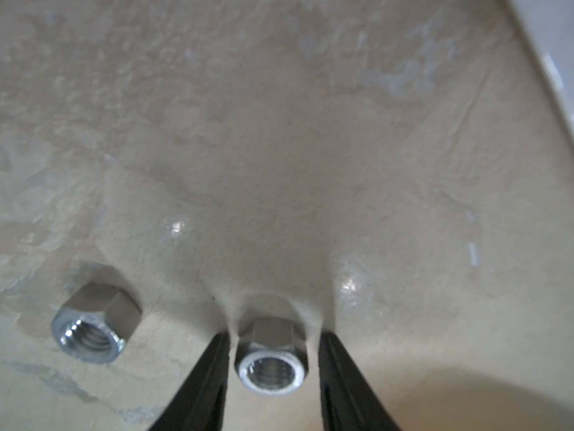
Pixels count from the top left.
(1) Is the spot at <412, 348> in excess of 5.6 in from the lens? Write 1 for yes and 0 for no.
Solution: 0
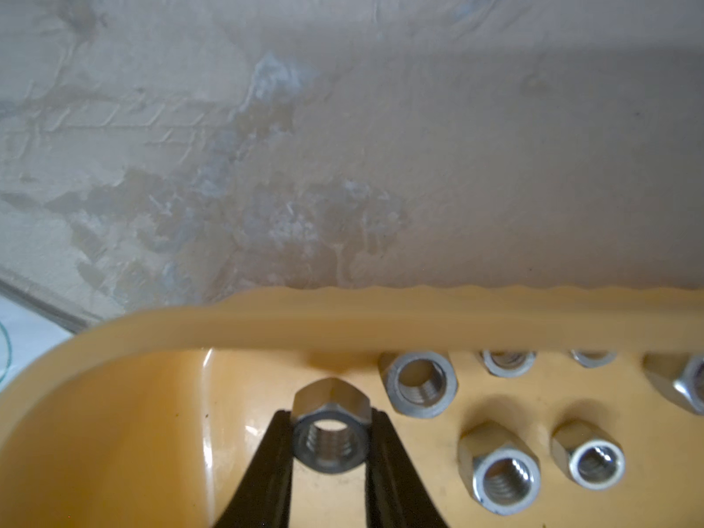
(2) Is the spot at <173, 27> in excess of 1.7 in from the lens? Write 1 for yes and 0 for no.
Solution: 1
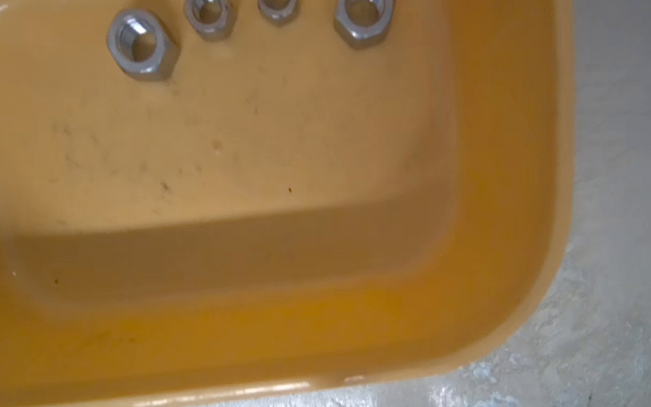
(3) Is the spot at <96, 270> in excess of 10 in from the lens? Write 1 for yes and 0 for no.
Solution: 0
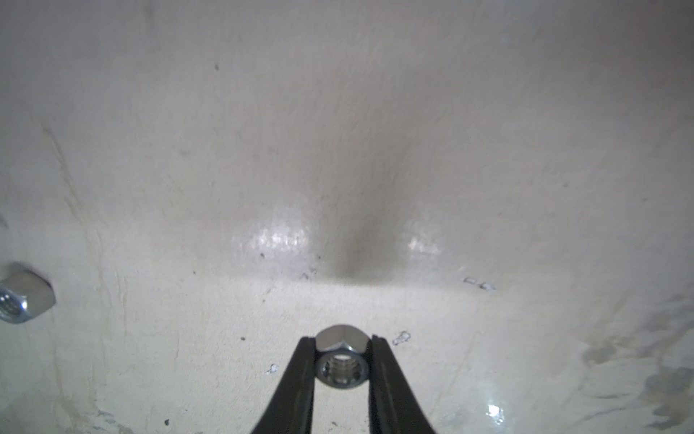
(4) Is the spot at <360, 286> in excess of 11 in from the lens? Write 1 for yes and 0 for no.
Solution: 0
